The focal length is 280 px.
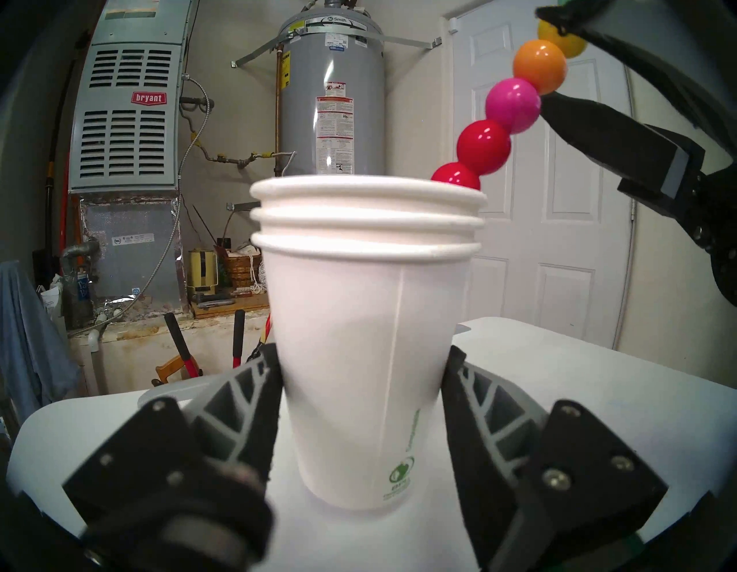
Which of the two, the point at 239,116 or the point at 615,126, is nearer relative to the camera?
the point at 615,126

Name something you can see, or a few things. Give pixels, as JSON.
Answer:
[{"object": "top beads", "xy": [538, 68]}]

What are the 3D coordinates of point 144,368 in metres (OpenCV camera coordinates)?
(-0.761, 0.285, 0.854)

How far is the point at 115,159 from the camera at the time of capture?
2.379 ft

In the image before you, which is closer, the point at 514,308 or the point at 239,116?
the point at 514,308

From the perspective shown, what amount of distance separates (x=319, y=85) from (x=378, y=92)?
0.34 m

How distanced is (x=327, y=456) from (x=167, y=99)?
3.796 ft

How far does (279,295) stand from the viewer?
7.9cm

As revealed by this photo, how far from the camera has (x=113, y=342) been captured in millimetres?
786

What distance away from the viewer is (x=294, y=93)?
4.306 ft

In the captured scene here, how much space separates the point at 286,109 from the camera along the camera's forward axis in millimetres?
1350

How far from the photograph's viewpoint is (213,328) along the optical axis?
3.228 feet

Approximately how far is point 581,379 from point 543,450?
303mm

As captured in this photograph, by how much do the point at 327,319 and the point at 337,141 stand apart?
1464 millimetres

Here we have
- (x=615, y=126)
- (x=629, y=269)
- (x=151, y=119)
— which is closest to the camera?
(x=615, y=126)

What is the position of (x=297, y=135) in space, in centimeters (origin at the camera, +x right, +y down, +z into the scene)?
(-34.9, -74.8, 134.8)

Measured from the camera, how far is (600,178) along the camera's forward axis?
2.890 feet

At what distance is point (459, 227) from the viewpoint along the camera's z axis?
0.06m
